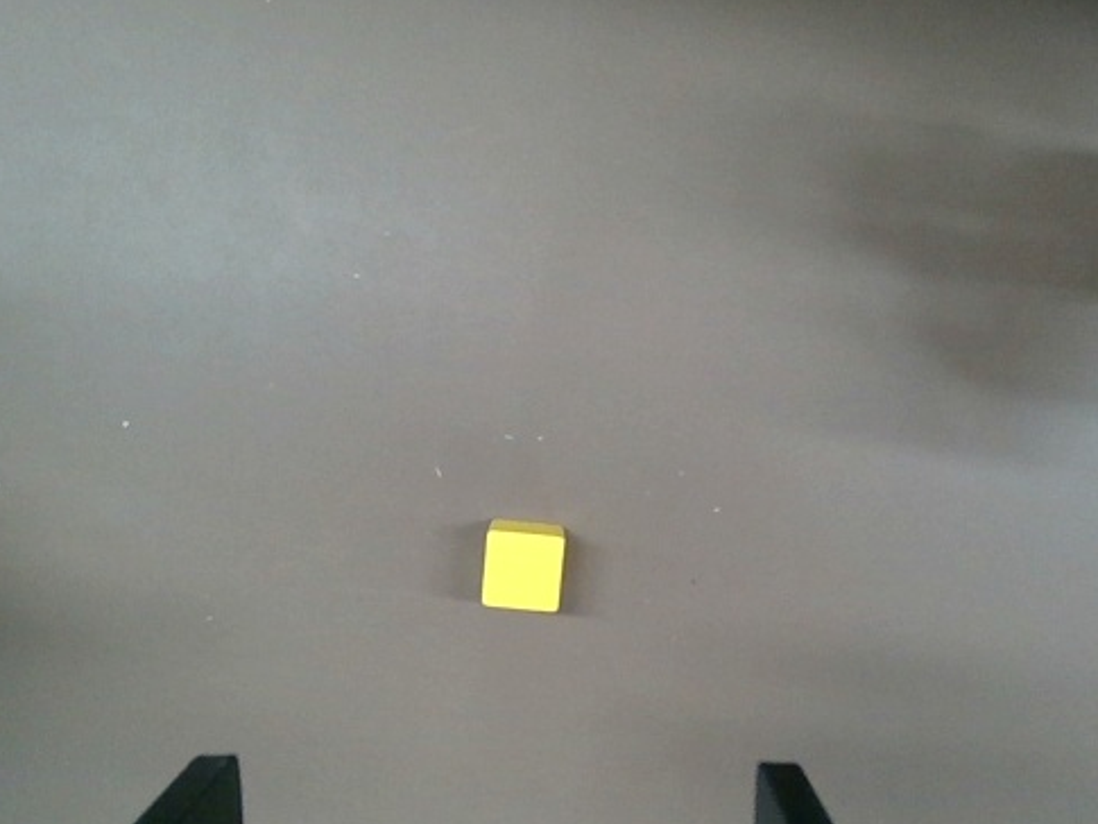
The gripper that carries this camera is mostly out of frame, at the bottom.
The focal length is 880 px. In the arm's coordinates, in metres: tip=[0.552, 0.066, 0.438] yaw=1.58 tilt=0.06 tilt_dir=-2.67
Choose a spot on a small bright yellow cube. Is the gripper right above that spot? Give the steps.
Small bright yellow cube: at (521, 551)
Spot straight below the gripper: (560, 510)
Error right in the picture ≈ -0.024 m
Error up in the picture ≈ -0.020 m
Picture right, in the arm's axes = (cos(yaw), sin(yaw)) = (cos(1.58), sin(1.58)) = (-0.009, 1.000)
Picture up, in the arm's axes = (-sin(yaw), cos(yaw)) = (-1.000, -0.009)
Move = error right * picture right + error up * picture up = -0.024 * (-0.009, 1.000) + (-0.020) * (-1.000, -0.009) = (0.020, -0.024) m
Target = tip + move = (0.552, 0.066) + (0.020, -0.024) = (0.572, 0.042) m
Distance to move = sqrt(0.020^2 + (-0.024)^2) = 0.031 m
Lined up (within 0.02 m)? 0.031 >= 0.02, so no
